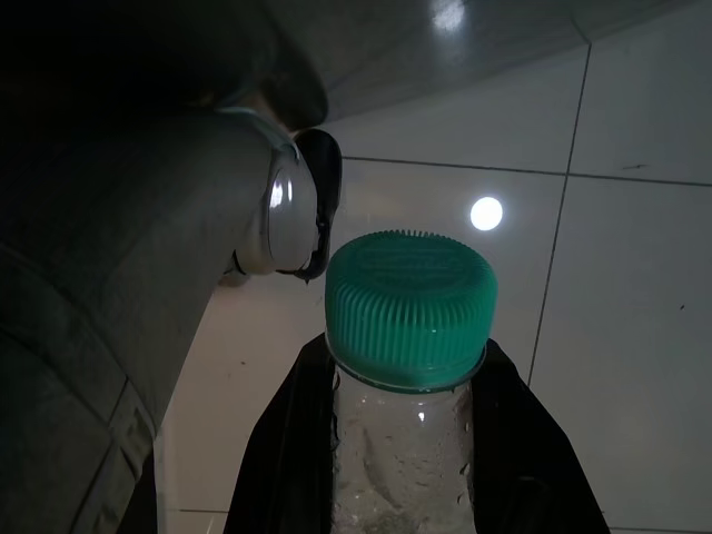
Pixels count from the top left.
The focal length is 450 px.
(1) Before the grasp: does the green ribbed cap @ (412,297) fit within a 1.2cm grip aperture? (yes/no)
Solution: No
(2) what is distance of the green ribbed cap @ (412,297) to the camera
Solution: 6.7cm or so.
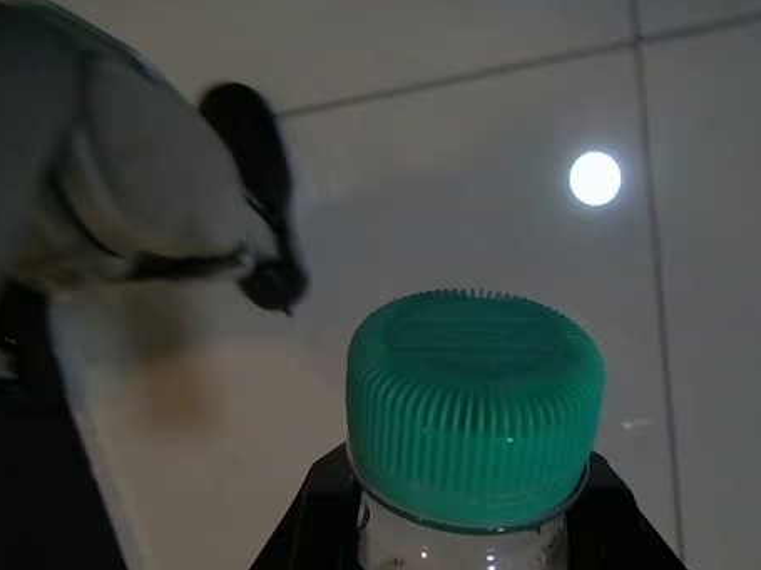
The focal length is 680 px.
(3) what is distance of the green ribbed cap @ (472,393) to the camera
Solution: 6.5cm or so.
